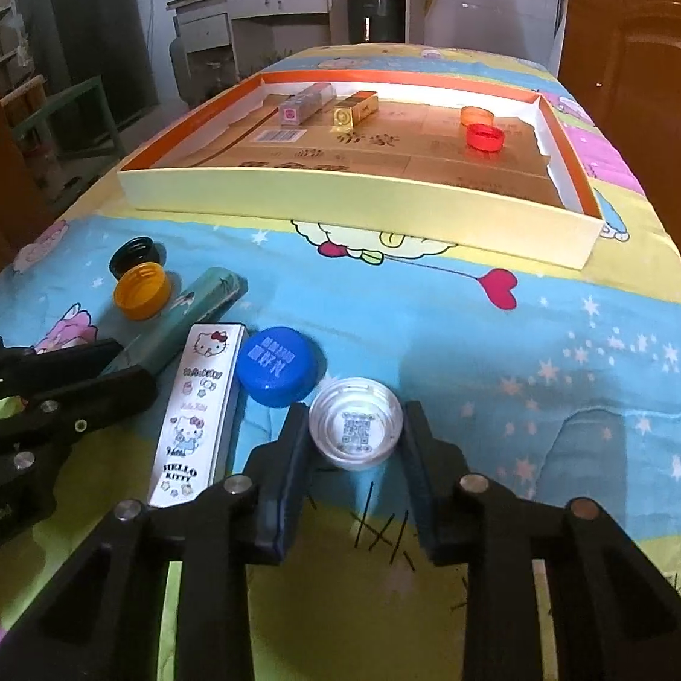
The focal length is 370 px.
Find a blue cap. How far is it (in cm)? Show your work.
Pixel: (275, 363)
Edges: (241, 383), (312, 351)
Span in pixels = sqrt((312 - 241)^2 + (383 - 351)^2) = 78 px
Physical span ≈ 2.8 cm
Distance from the camera = focal length * physical span / span in pixels = 370 * 2.8 / 78 = 13.3 cm
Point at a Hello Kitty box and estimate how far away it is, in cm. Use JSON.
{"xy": [198, 423], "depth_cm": 11.8}
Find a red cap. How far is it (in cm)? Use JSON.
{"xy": [483, 137], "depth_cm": 24.3}
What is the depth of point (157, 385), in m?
0.14
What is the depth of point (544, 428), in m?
0.12
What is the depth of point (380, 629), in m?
0.08
